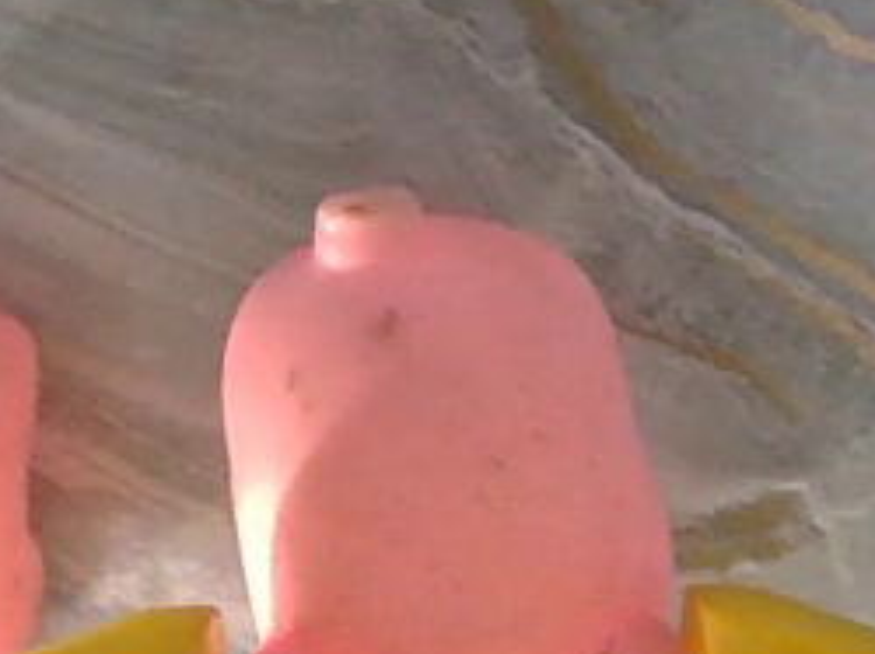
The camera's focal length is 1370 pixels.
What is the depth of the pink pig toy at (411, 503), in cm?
8.7
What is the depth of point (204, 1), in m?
0.116
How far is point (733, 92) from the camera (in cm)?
11.2
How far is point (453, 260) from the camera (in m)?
0.088
